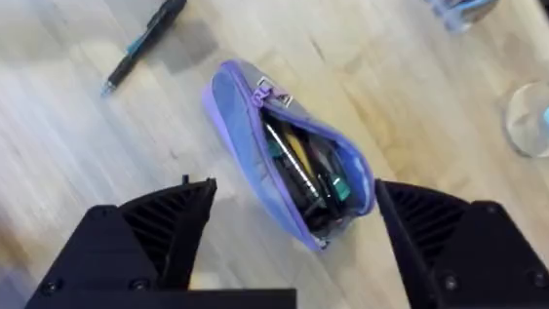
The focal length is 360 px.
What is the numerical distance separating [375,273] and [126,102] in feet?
1.156

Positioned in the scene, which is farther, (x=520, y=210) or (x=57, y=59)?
(x=520, y=210)

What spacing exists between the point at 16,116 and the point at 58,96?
45 mm

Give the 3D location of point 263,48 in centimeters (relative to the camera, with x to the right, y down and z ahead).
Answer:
(-1.2, -12.6, 42.4)

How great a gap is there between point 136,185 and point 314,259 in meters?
0.219

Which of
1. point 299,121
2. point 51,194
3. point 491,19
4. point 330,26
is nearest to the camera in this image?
point 299,121

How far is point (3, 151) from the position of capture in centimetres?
38.2

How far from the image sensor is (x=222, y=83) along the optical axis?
36.1 centimetres

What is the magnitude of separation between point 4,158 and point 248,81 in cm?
26.7

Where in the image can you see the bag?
(288, 172)

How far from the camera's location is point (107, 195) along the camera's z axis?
393 millimetres

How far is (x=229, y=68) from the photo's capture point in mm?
351

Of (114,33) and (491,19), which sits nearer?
(114,33)

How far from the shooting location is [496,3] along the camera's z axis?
1.539 ft

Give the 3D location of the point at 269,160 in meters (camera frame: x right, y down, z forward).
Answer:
(-0.004, 0.005, 0.328)

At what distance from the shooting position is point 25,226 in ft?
1.250

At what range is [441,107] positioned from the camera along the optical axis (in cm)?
45.3

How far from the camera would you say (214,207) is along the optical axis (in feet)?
1.338
